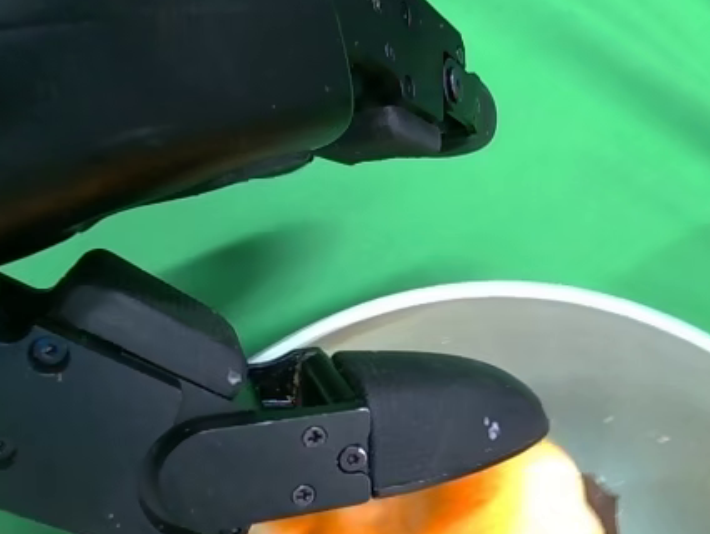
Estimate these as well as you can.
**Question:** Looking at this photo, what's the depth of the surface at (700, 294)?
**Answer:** Roughly 272mm from the viewpoint.

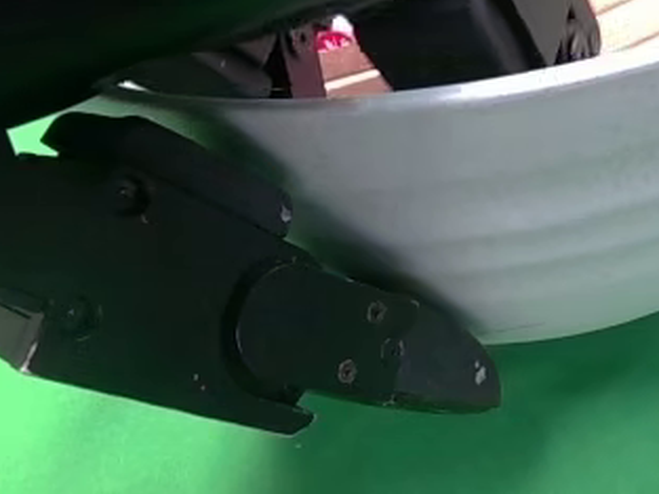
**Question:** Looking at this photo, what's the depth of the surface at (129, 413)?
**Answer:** Roughly 209mm from the viewpoint.

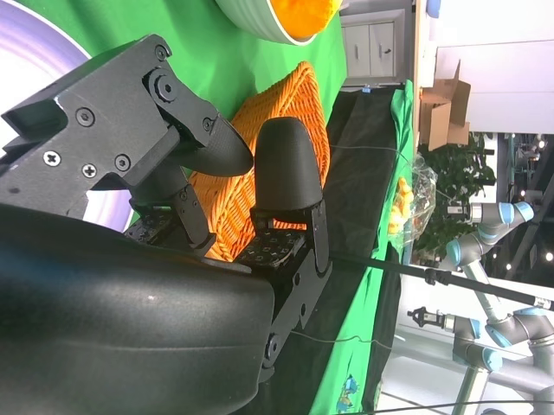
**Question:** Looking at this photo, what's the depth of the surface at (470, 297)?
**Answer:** Roughly 1617mm from the viewpoint.

